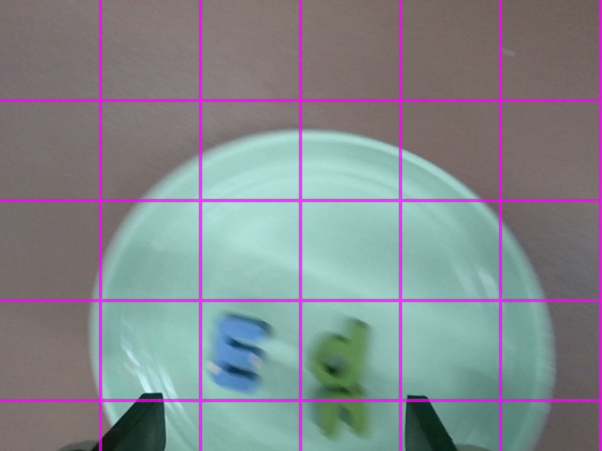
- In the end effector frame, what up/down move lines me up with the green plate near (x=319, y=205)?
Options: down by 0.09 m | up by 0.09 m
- up by 0.09 m
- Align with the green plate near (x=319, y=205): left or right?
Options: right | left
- right
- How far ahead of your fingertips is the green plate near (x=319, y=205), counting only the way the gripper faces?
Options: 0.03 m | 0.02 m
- 0.03 m
